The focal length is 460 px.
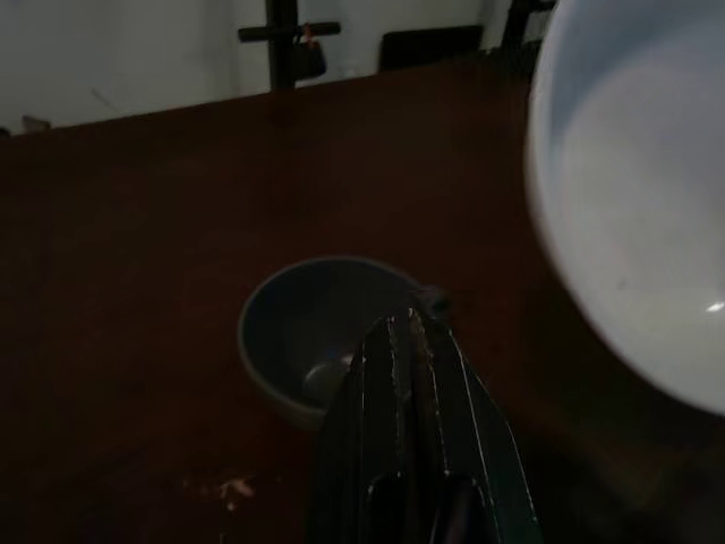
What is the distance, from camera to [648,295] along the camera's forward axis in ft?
0.48

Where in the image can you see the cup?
(306, 341)

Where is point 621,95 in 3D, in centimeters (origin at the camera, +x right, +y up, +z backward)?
(8.2, 5.6, -14.8)

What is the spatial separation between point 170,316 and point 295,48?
2.947 ft

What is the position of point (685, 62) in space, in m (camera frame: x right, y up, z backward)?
(0.100, 0.065, -0.145)

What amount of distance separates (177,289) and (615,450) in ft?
0.90

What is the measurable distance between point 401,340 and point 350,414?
26 millimetres

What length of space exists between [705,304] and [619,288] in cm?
3.3

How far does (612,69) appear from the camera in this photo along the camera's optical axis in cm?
14.4

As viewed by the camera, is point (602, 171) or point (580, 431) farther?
point (580, 431)

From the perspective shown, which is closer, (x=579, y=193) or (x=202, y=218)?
(x=579, y=193)

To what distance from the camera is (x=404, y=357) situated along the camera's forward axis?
9.1 cm

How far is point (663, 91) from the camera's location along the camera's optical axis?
0.479ft

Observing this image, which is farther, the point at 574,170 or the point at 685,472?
the point at 685,472

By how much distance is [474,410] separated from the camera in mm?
74

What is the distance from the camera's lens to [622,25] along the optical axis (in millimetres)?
135

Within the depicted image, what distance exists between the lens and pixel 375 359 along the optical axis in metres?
0.08

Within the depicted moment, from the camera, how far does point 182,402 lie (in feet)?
0.79
